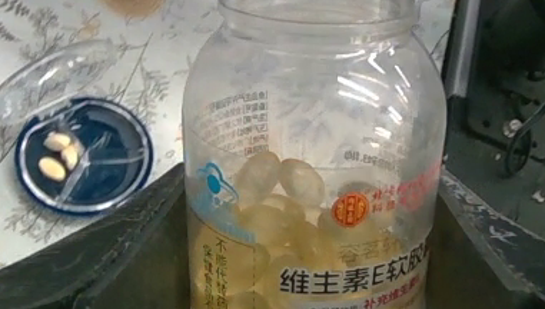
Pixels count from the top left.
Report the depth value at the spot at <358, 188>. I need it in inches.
4.1 in
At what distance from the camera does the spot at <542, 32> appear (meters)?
0.436 m
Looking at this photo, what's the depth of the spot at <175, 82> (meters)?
0.412 m
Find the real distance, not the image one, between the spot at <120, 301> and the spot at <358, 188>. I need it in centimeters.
4.1 cm
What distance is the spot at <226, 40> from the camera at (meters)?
0.107 m
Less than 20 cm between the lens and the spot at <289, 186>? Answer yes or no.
Yes
